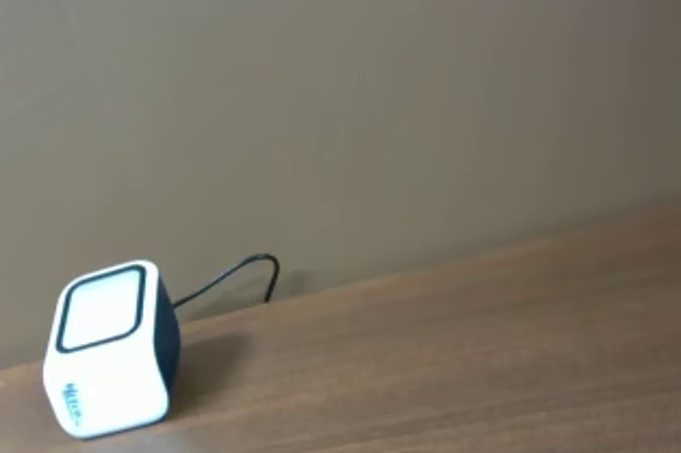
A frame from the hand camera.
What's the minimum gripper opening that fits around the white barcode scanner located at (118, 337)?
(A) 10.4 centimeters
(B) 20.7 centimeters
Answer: (A)
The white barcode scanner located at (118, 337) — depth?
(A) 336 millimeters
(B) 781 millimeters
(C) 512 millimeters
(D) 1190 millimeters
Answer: (C)
